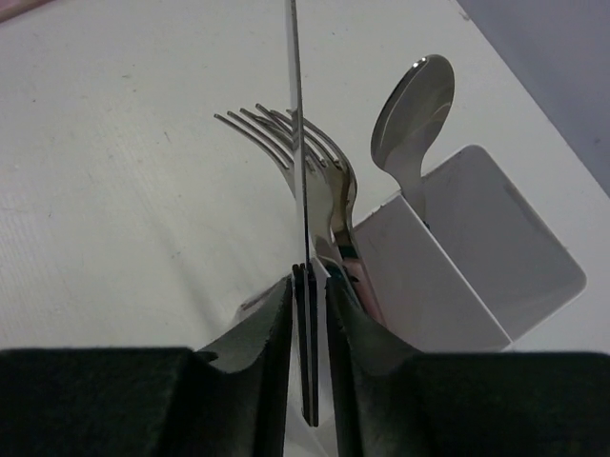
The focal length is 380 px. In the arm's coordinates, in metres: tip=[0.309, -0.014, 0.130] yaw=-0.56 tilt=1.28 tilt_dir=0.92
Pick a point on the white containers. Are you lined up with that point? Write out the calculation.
White containers: pixel (477, 276)
Going straight down, the gripper lands at: (258, 325)
Offset right in the picture ≈ 0.116 m
Offset up in the picture ≈ 0.021 m
Picture right, in the arm's axes = (cos(yaw), sin(yaw)) = (cos(-0.56), sin(-0.56)) = (0.847, -0.531)
Picture up, in the arm's axes = (-sin(yaw), cos(yaw)) = (0.531, 0.847)
Move = offset right · picture right + offset up · picture up = 0.116 · (0.847, -0.531) + 0.021 · (0.531, 0.847) = (0.109, -0.044) m
New position = tip + move = (0.309, -0.014) + (0.109, -0.044) = (0.418, -0.058) m
Distance to move = √(0.109² + (-0.044)²) = 0.118 m
Lined up (within 0.02 m)? 0.118 ≥ 0.02, so no
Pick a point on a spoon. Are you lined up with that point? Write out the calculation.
Spoon: pixel (415, 114)
Going straight down, the gripper lands at: (258, 325)
Offset right in the picture ≈ 0.036 m
Offset up in the picture ≈ 0.064 m
Picture right, in the arm's axes = (cos(yaw), sin(yaw)) = (cos(-0.56), sin(-0.56)) = (0.847, -0.531)
Picture up, in the arm's axes = (-sin(yaw), cos(yaw)) = (0.531, 0.847)
Move = offset right · picture right + offset up · picture up = 0.036 · (0.847, -0.531) + 0.064 · (0.531, 0.847) = (0.064, 0.035) m
New position = tip + move = (0.309, -0.014) + (0.064, 0.035) = (0.373, 0.021) m
Distance to move = √(0.064² + 0.035²) = 0.073 m
Lined up (within 0.02 m)? 0.073 ≥ 0.02, so no
